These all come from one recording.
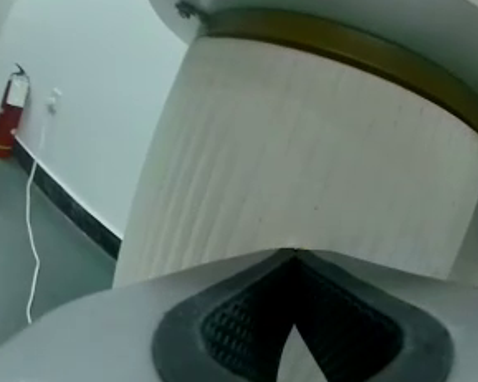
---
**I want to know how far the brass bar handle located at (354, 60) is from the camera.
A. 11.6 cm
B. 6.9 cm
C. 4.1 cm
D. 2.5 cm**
A. 11.6 cm

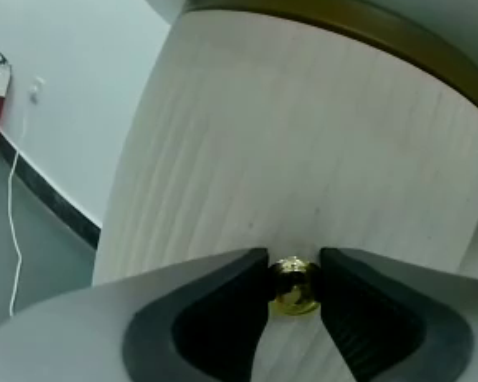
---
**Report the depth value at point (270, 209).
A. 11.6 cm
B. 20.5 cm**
A. 11.6 cm

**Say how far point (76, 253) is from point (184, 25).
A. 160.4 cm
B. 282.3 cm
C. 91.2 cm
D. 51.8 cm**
C. 91.2 cm

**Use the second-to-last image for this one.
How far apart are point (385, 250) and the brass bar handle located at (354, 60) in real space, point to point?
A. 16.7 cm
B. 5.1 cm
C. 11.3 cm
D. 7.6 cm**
C. 11.3 cm

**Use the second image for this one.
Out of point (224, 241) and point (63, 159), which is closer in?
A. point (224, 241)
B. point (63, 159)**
A. point (224, 241)

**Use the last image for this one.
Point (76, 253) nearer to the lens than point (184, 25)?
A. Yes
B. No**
B. No

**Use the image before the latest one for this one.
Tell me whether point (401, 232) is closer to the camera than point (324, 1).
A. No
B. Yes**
A. No

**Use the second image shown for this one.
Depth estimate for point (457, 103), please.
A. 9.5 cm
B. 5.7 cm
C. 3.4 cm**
A. 9.5 cm

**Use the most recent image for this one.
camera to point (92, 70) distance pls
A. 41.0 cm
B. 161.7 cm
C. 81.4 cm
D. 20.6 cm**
C. 81.4 cm

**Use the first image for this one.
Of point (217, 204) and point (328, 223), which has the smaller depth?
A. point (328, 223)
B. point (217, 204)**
A. point (328, 223)

